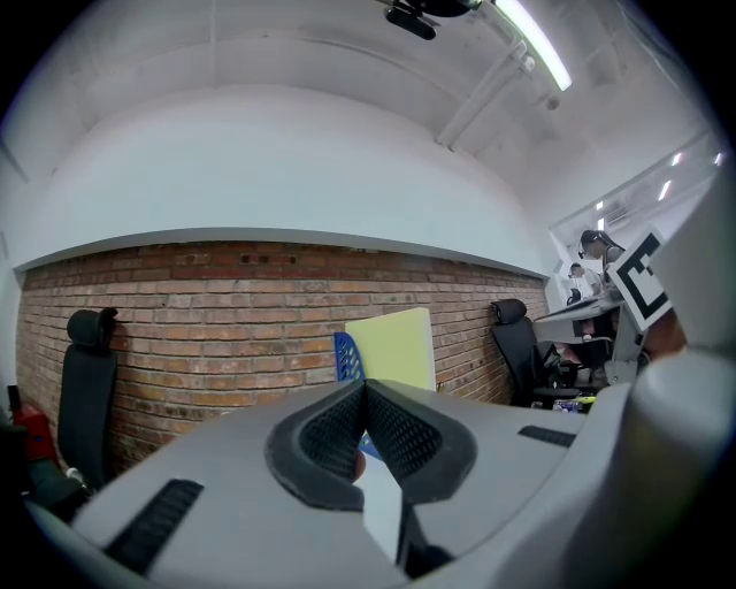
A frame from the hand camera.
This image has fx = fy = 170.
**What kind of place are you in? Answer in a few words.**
An indoor office or workspace

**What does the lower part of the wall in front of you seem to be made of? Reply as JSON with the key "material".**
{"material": "brick"}

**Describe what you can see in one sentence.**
A wide-angle view over a gripper with dark fingertips shows a pale yellow, flat-sided item by a blue perforated holder, with black chairs along a brick wall and people at a desk off to the right.

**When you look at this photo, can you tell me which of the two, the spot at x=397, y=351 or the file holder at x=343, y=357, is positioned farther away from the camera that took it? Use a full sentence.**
Given the spot at x=397, y=351 and the file holder at x=343, y=357, the farther one from the lens is the file holder.

